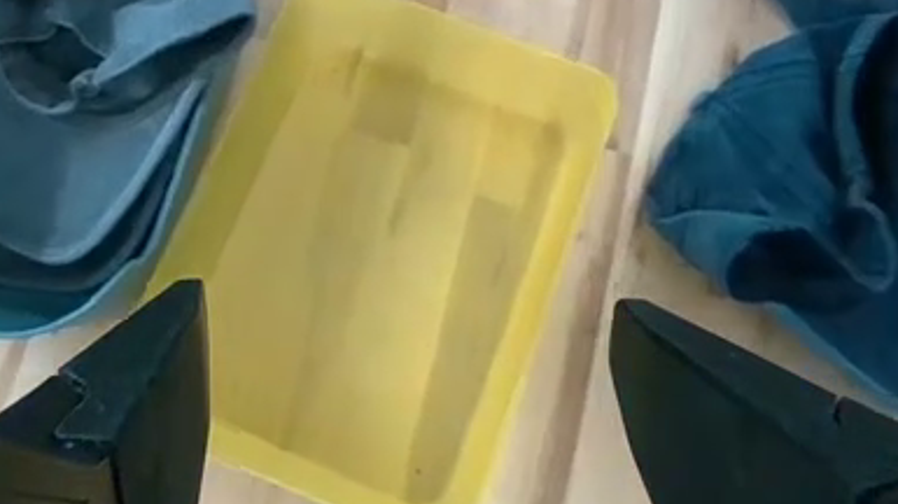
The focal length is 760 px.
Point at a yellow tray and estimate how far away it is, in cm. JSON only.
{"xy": [414, 283], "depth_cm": 43.9}
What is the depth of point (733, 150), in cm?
43.7
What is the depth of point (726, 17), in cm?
48.7
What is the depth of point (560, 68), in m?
0.407
